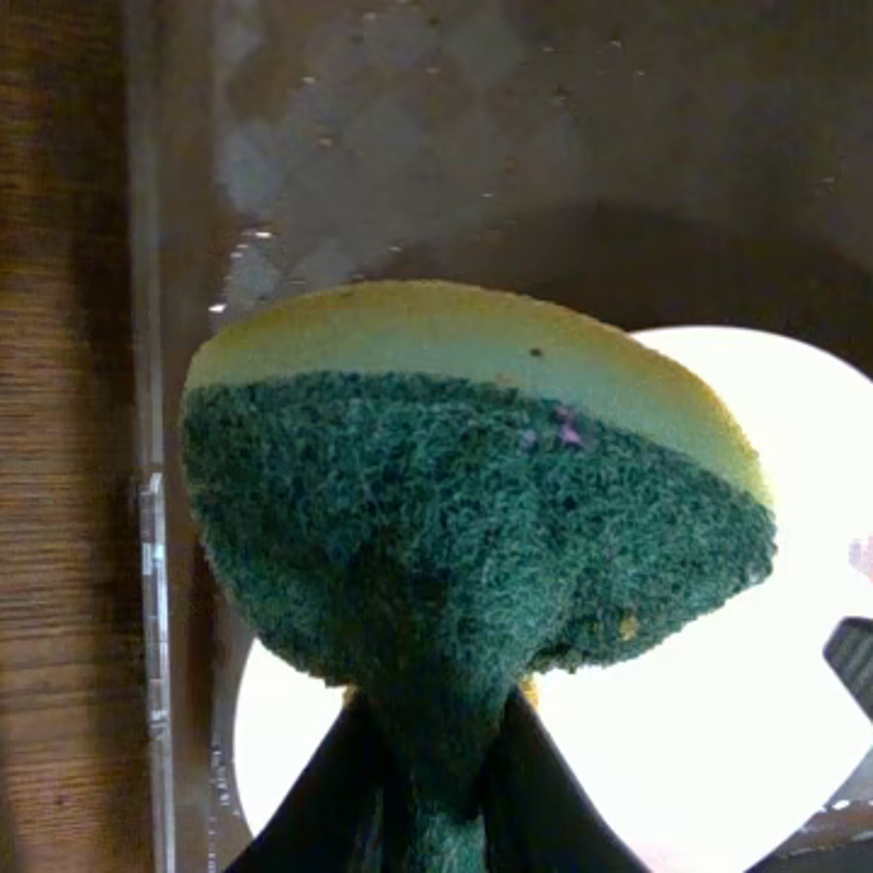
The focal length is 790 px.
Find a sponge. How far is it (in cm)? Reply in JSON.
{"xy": [466, 508], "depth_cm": 7.7}
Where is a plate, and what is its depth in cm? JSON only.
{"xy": [830, 558], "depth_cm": 22.5}
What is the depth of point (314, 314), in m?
0.087
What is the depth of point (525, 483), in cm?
7.9
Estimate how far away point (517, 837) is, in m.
0.062
